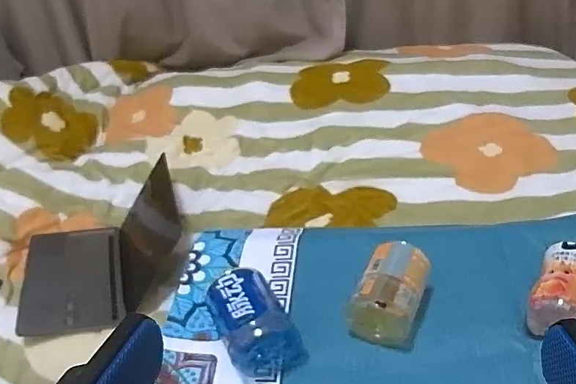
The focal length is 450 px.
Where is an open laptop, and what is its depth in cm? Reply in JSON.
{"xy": [101, 270], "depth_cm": 74.5}
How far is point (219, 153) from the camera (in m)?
1.01
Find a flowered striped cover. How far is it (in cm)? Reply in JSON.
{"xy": [357, 137], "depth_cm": 99.2}
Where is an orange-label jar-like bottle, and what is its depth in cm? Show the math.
Pixel: (389, 292)
Edges: (373, 344), (407, 243)
Size in pixels = sqrt((407 - 373)^2 + (344 - 243)^2) = 107 px
Actual size ≈ 9.7 cm
Distance from the camera = focal length * actual size / size in pixels = 450 * 9.7 / 107 = 40.8 cm
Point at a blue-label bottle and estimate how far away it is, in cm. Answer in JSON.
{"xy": [254, 319], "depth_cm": 35.3}
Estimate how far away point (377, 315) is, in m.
0.37
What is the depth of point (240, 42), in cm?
139.8
